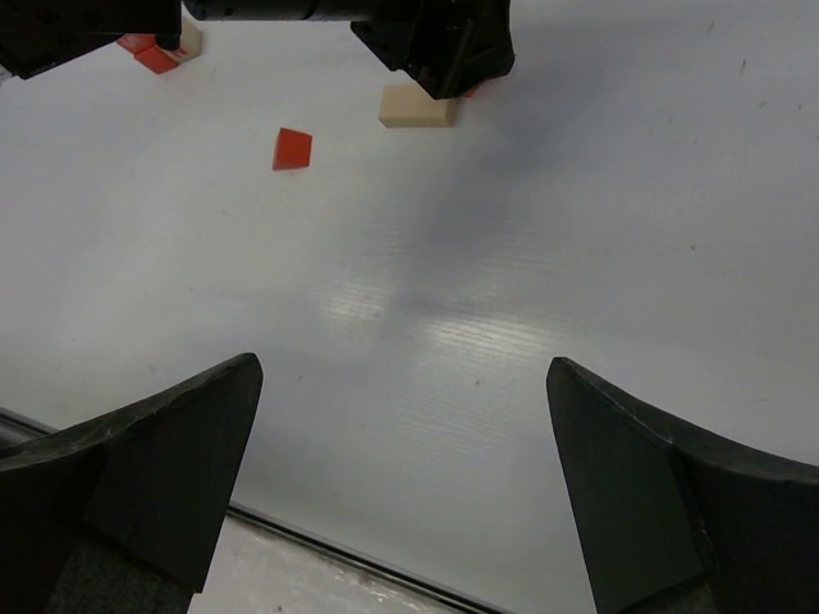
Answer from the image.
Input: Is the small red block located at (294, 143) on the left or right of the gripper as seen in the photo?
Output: left
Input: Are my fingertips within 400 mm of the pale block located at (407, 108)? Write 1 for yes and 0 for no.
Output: 1
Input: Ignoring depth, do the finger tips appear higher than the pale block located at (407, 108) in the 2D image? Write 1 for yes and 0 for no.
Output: 0
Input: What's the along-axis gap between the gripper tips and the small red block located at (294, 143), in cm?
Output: 30.2 cm
